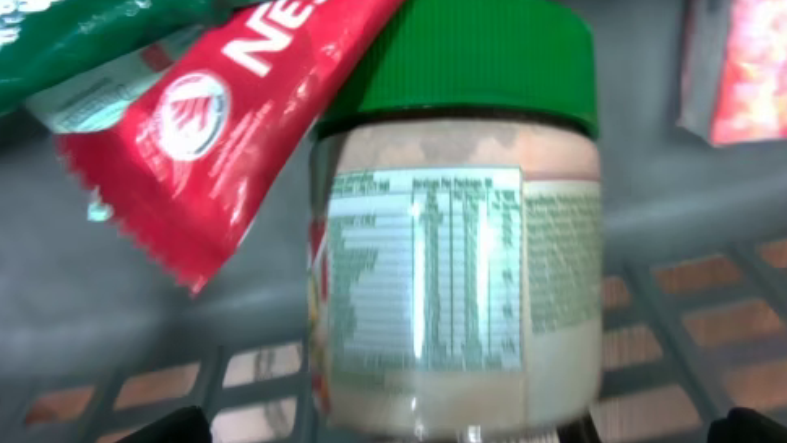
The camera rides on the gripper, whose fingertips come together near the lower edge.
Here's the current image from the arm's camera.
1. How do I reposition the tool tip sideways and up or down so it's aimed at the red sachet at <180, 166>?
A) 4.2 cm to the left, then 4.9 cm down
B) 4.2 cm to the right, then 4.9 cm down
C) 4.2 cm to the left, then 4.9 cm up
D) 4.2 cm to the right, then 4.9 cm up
C
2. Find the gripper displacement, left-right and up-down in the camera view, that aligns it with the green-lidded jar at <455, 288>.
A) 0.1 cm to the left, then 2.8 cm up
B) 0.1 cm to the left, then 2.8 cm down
A
